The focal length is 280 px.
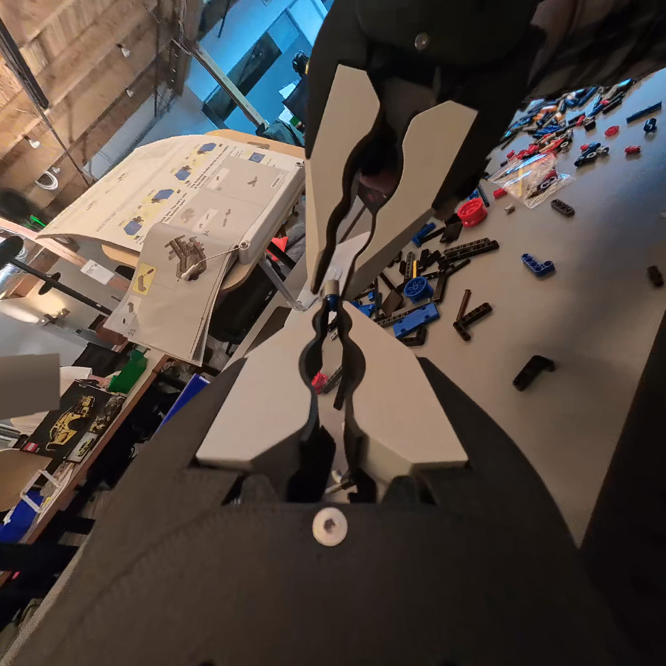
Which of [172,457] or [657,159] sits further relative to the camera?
[657,159]

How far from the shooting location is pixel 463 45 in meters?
0.111

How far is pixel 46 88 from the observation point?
12.644 ft

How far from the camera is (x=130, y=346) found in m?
3.419

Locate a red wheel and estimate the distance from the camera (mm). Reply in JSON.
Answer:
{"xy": [471, 212], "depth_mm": 355}

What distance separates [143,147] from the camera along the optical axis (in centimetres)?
57.7

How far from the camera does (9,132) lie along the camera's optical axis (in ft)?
12.357

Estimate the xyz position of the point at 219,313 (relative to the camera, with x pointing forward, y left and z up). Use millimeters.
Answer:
(1476, 600, 104)

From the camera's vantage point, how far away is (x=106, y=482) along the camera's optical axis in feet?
6.099

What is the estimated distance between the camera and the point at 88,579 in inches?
1.82

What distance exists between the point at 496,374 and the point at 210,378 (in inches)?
91.64

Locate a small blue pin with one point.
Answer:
(330,301)

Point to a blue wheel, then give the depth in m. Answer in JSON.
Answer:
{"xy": [418, 289], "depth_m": 0.340}

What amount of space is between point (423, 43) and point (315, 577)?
175 millimetres

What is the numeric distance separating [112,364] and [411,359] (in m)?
4.051

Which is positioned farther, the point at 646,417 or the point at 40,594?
the point at 40,594

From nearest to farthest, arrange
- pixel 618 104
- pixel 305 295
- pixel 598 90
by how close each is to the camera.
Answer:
pixel 618 104 < pixel 598 90 < pixel 305 295

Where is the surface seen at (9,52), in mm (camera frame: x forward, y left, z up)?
(2685, 3111, 2691)

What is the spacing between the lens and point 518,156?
1.214ft

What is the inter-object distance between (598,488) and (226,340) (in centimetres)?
154.9
